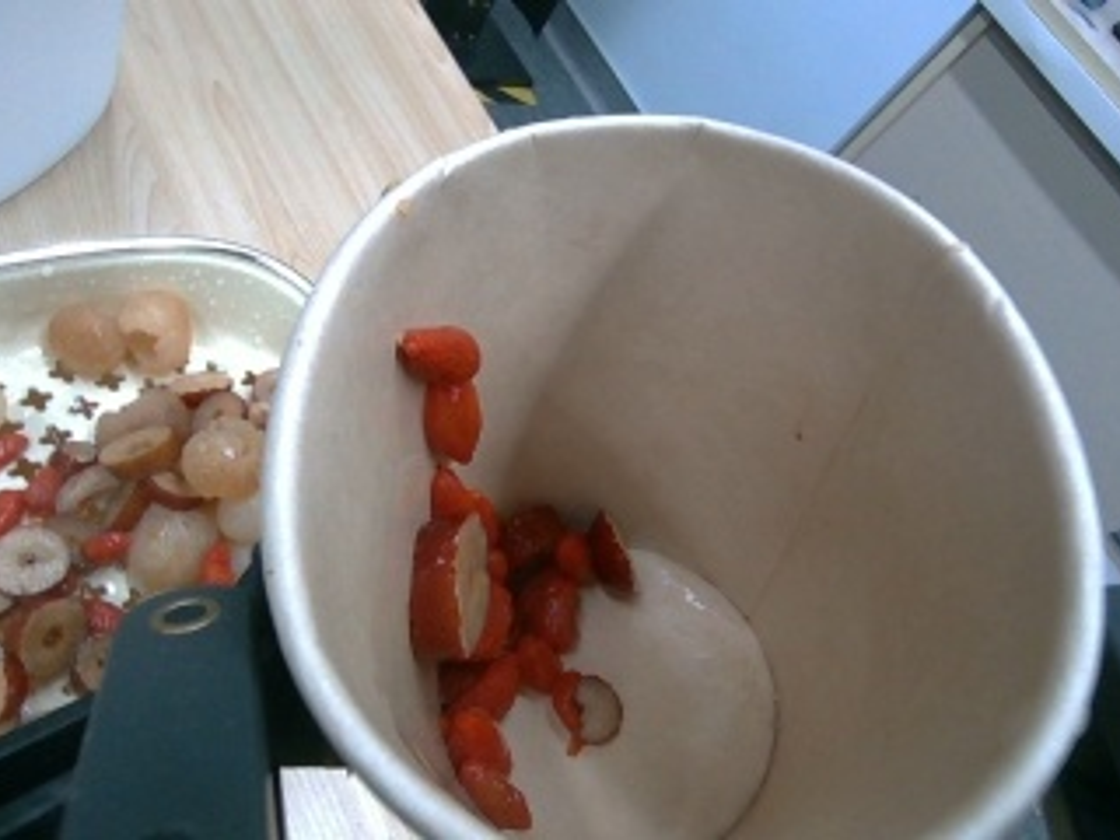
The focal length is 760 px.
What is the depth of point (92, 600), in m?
0.185
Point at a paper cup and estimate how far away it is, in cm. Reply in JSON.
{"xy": [768, 379], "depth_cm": 11.6}
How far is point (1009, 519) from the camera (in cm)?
7.5
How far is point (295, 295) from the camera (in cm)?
23.1
